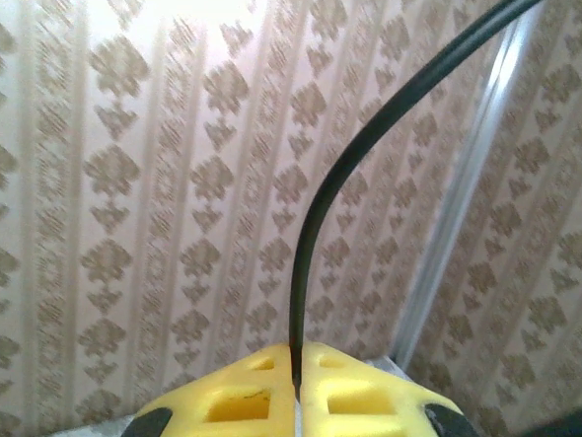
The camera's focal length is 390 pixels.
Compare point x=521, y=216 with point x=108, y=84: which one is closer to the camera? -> point x=108, y=84
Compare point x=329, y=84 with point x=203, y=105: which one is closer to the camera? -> point x=203, y=105
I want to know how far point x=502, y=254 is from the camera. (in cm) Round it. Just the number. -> 79
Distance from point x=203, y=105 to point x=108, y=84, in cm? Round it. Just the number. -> 12
